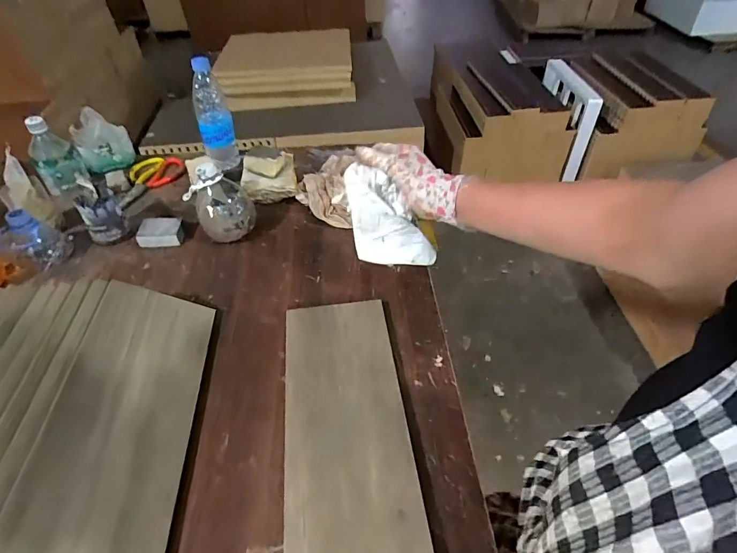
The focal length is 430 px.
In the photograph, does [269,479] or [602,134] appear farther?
[602,134]

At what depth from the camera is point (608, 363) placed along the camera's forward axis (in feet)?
4.891

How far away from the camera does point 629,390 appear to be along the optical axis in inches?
54.96

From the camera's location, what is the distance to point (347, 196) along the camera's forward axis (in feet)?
1.787

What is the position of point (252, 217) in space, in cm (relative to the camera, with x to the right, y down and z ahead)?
(-20.1, -10.2, 73.5)

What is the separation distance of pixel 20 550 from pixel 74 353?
18.7 centimetres

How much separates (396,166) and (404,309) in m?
0.208

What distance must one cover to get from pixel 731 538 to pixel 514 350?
4.609 feet

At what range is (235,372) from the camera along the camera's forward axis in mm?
525

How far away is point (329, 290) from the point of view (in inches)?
25.54

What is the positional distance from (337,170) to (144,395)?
1.663ft

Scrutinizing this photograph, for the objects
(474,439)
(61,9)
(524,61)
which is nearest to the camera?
(474,439)

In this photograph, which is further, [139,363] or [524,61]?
[524,61]

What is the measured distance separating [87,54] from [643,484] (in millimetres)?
2009

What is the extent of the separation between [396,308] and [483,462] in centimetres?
84.7

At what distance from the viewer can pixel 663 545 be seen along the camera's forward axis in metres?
0.186

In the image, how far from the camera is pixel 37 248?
669 millimetres

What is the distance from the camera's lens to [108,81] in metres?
1.638

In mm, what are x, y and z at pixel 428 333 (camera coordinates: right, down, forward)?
(82, 78, 587)

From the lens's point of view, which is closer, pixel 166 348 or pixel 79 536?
pixel 79 536

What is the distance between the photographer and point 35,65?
4.766 ft

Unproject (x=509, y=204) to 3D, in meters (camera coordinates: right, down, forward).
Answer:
(0.148, -0.075, 0.447)

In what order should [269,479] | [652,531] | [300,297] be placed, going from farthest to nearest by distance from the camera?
[300,297]
[269,479]
[652,531]
